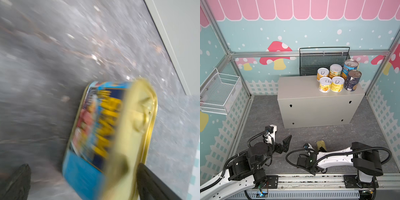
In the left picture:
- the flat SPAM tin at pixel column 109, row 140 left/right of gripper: right
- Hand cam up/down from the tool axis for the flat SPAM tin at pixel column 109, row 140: up
